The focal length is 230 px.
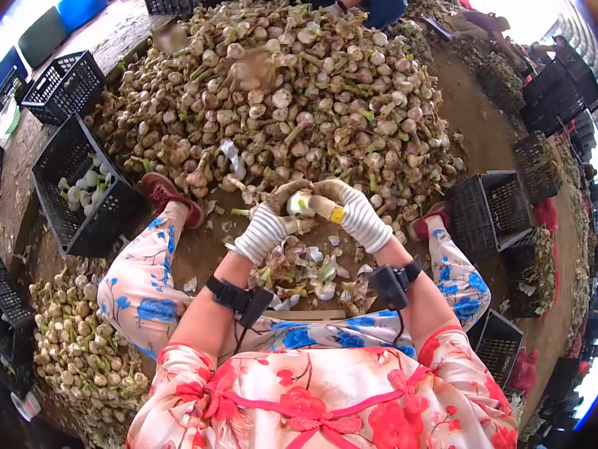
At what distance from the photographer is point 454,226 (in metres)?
0.713

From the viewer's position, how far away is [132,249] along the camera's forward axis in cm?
36.3

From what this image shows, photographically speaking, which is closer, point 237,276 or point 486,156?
point 237,276

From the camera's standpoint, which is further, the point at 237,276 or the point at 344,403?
the point at 237,276

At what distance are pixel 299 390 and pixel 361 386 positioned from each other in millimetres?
64

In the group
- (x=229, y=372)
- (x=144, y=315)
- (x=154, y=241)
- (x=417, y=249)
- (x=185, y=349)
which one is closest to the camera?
(x=229, y=372)

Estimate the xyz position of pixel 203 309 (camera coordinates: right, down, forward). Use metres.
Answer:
(-0.136, 0.124, 0.296)

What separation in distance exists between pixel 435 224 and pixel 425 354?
0.520 metres

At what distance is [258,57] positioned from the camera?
1.795 feet

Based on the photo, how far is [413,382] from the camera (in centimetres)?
18.2

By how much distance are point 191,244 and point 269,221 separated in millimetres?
432

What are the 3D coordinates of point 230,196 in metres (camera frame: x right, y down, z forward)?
(-0.213, -0.087, 0.690)

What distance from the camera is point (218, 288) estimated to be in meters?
0.312

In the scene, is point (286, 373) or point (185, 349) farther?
point (185, 349)

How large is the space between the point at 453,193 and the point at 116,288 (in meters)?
0.987

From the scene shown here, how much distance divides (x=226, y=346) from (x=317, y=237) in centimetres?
46.5

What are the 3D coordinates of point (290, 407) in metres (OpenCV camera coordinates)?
(-0.007, 0.178, 0.171)

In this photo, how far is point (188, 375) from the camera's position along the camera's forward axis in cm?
20.2

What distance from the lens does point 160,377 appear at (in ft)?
0.665

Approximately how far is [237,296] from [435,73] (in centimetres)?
140.1

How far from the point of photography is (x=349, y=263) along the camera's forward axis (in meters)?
0.720

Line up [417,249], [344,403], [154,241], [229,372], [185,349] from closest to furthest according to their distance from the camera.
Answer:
[344,403] → [229,372] → [185,349] → [154,241] → [417,249]

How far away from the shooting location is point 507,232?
637 millimetres
